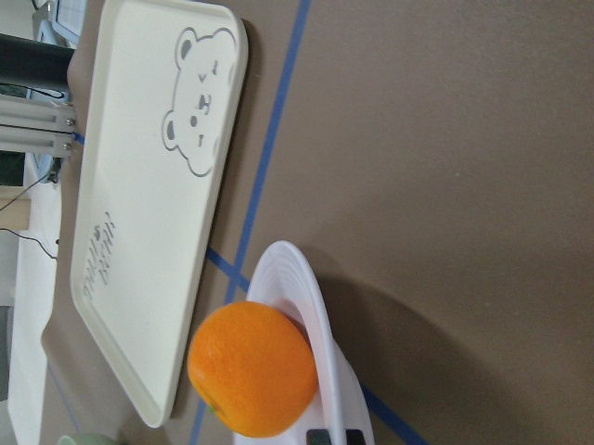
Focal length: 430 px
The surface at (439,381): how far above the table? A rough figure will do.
Approx. 0 inches.
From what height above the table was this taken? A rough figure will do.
Approx. 8 inches.
